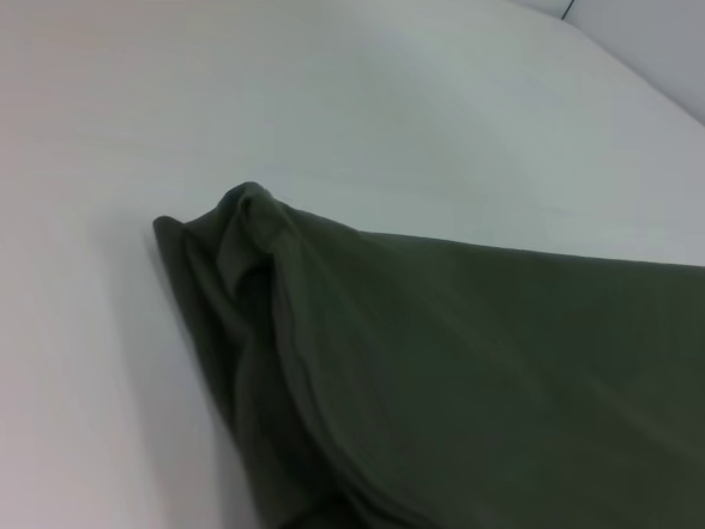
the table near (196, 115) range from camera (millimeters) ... 429
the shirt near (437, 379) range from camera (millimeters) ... 320
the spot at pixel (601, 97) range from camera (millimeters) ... 903
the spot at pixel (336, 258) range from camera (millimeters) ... 358
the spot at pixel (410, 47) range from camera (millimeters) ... 736
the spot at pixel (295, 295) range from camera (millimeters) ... 298
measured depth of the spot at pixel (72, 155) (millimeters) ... 345
